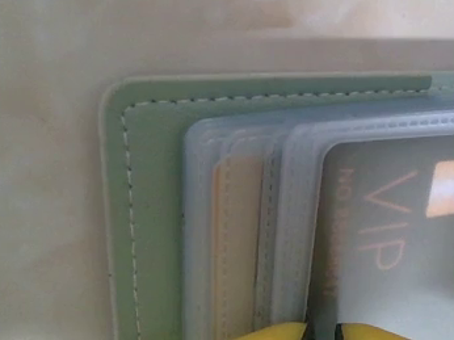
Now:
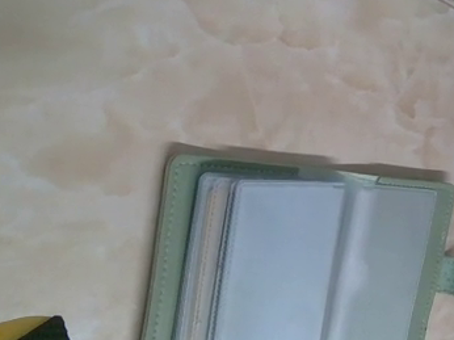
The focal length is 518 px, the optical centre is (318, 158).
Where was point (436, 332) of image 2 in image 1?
out of view
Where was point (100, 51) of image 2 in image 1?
out of view
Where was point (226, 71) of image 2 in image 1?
out of view
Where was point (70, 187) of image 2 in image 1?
out of view
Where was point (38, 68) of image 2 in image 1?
out of view
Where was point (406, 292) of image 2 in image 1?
out of view
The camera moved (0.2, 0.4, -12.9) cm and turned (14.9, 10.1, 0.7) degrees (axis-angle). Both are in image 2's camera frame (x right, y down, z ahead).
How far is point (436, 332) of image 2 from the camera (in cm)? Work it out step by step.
Same point in image 1: out of view, so can't triangulate
Estimated depth ≈ 30.1 cm
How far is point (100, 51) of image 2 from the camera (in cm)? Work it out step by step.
Same point in image 1: out of view, so can't triangulate
Estimated depth ≈ 17.0 cm
